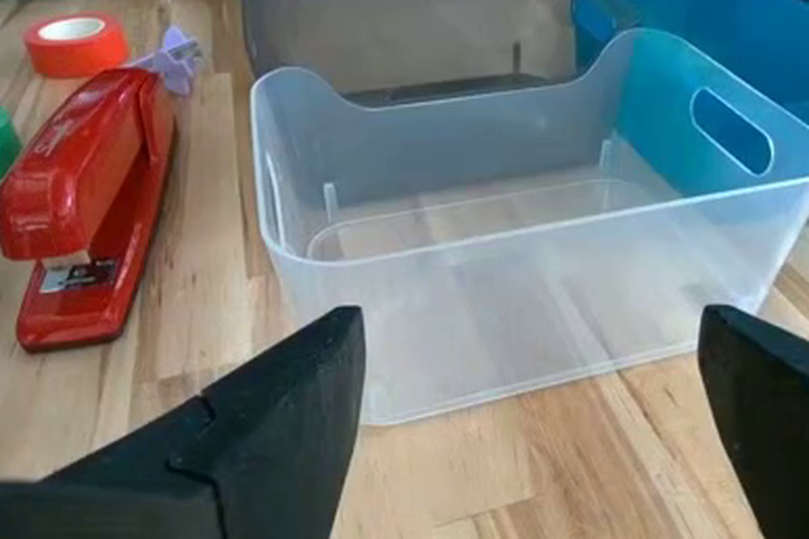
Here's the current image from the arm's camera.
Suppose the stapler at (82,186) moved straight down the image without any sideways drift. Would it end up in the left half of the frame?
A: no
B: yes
B
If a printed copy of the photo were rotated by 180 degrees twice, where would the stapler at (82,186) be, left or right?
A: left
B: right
A
